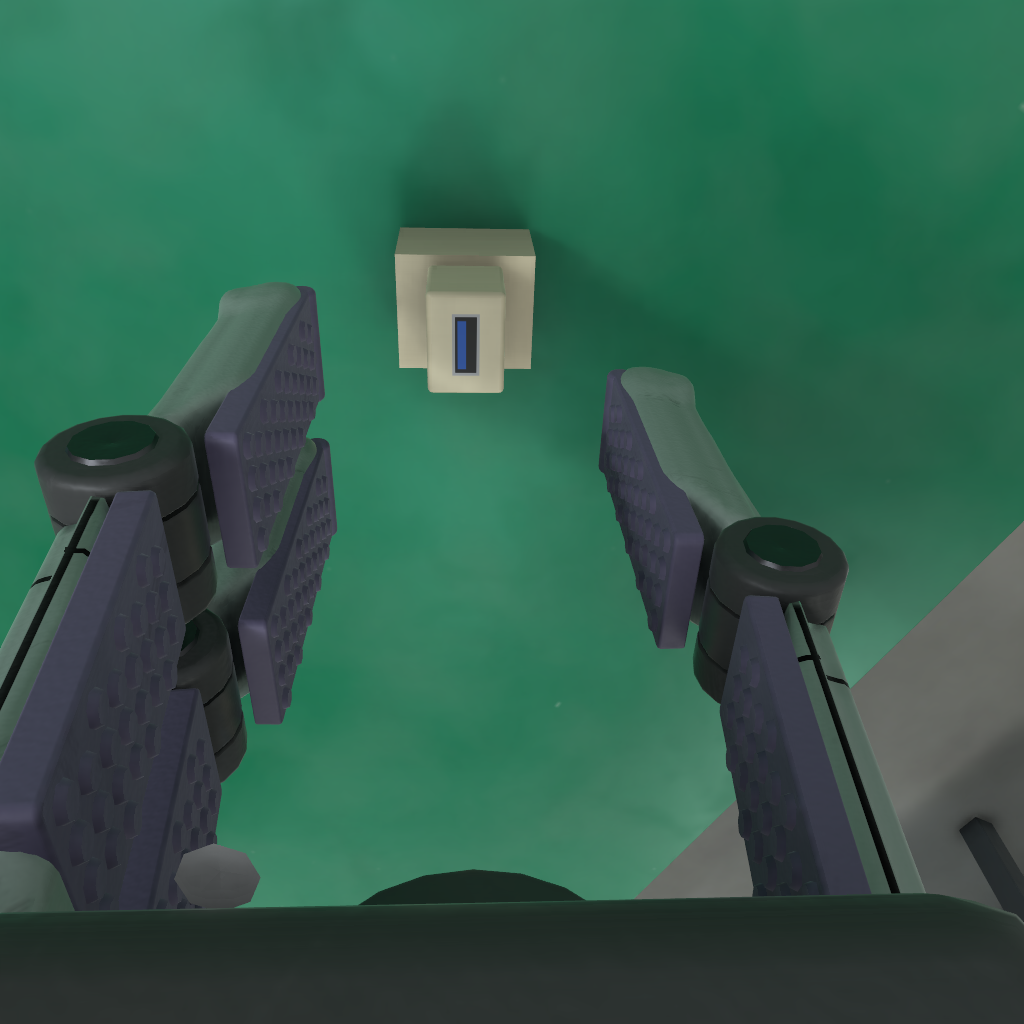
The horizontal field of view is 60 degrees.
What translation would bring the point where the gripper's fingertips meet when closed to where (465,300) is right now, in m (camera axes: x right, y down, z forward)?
(-0.002, -0.036, 0.044)

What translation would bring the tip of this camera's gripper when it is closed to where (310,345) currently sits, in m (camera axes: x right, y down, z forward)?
(-0.023, -0.019, 0.001)

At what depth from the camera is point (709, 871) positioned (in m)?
1.664

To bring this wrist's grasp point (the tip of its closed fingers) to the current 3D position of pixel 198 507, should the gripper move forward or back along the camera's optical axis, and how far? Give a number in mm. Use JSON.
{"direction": "back", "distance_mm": 39}

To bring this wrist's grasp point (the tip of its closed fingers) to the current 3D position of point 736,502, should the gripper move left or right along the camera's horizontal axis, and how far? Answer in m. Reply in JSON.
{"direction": "right", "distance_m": 0.035}

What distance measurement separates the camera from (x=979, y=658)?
1.399 m

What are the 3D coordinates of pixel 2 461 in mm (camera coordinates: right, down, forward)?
(-135, -13, 236)

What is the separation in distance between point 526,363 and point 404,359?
2.8 centimetres

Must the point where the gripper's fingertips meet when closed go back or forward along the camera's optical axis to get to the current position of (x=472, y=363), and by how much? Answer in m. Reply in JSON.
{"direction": "forward", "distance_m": 0.051}

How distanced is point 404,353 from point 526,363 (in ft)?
0.091

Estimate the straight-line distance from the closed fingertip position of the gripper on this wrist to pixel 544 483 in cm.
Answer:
11.6

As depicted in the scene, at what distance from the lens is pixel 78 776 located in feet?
0.200

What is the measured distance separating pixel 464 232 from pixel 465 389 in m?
0.042

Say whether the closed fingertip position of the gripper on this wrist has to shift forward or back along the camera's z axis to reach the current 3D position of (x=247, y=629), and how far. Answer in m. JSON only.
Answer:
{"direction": "back", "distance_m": 0.024}

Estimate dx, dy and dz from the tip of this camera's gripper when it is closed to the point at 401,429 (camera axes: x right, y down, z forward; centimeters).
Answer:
(-2.3, -1.6, 10.4)

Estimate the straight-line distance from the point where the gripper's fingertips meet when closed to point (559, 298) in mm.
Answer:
100

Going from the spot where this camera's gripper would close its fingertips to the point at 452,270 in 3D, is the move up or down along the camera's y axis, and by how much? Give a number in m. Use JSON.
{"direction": "up", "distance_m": 0.045}

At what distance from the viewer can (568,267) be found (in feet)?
0.704

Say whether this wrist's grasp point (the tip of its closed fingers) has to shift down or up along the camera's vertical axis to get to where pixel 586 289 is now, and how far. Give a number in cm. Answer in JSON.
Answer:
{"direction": "up", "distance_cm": 4.9}

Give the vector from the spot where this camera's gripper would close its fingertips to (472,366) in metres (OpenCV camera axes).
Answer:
(-0.001, -0.024, 0.052)
